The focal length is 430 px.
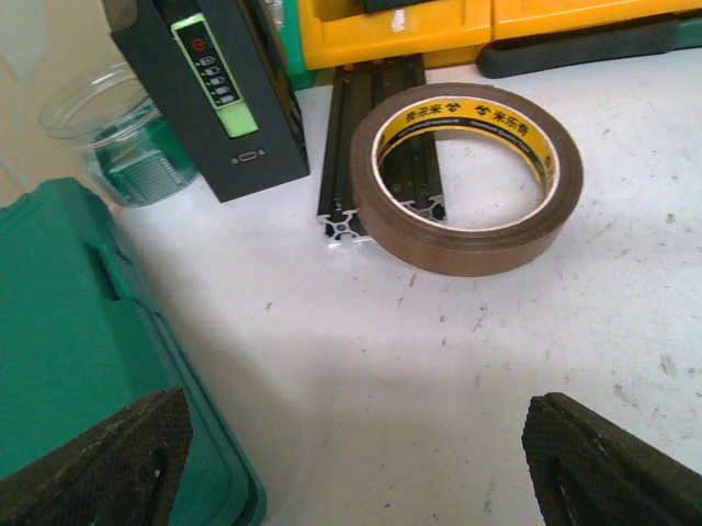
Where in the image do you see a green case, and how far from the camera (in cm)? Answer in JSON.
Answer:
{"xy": [66, 351], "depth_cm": 15.3}

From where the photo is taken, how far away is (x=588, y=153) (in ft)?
0.70

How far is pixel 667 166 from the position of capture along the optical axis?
0.644 ft

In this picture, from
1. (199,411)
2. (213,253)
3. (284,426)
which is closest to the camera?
(199,411)

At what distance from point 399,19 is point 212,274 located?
186mm

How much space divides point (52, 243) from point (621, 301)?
24.9cm

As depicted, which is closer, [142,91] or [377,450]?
[377,450]

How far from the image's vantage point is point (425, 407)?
6.12 inches

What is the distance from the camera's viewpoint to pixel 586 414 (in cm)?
8.1

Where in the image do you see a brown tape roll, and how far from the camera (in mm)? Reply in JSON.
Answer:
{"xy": [466, 181], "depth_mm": 217}

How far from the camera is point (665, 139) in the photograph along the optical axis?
206 millimetres

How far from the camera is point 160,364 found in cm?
14.3

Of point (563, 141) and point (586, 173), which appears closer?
point (563, 141)

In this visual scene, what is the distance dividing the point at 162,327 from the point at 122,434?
0.350 ft

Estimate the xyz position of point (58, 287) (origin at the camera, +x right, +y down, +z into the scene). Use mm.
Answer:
(-126, 8, 178)

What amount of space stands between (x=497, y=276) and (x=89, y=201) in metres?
0.22

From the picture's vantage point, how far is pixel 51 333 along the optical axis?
161 mm

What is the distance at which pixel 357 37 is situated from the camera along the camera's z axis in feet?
0.86

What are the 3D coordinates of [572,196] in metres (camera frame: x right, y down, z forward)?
(0.084, -0.028, 0.168)
